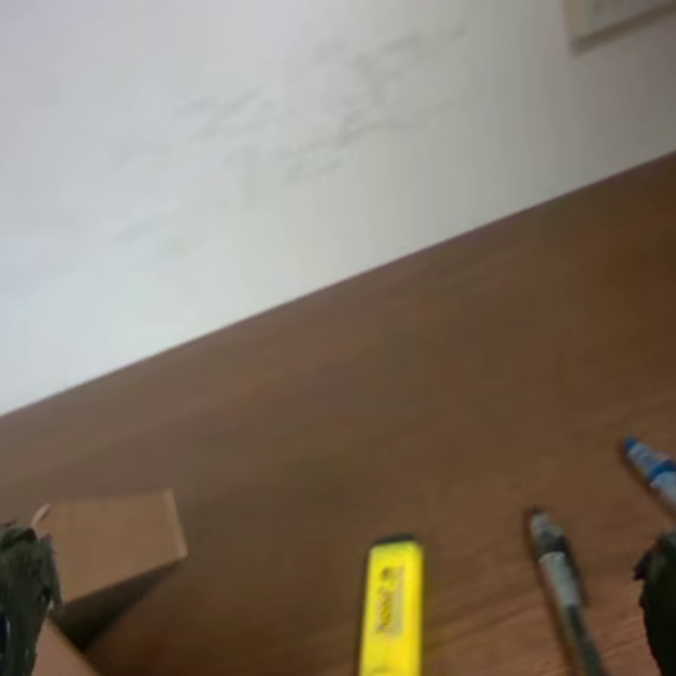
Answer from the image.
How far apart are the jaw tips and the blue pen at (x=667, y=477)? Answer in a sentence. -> The blue pen at (x=667, y=477) sits 9.7 inches from the gripper's fingertips.
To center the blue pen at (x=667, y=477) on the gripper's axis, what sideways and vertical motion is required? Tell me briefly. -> You'd move 5.9 inches right and 4.3 inches down.
